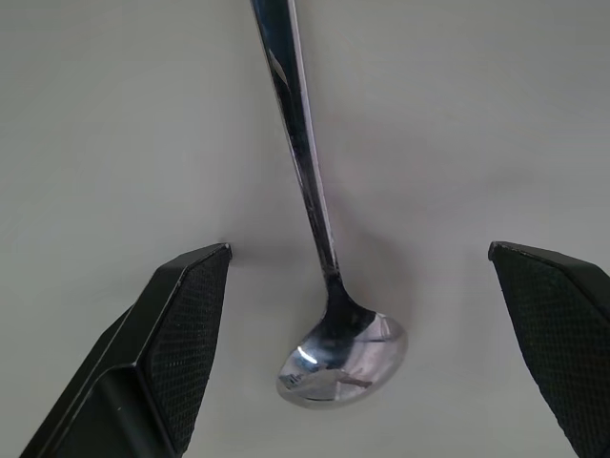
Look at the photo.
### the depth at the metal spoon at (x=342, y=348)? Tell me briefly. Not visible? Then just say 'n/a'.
From the lens, the metal spoon at (x=342, y=348) is about 11.8 centimetres away.

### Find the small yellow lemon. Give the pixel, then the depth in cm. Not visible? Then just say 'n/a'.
n/a

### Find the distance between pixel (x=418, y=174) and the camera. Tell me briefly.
Measured from the camera, pixel (x=418, y=174) is 10.9 centimetres away.

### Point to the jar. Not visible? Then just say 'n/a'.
n/a

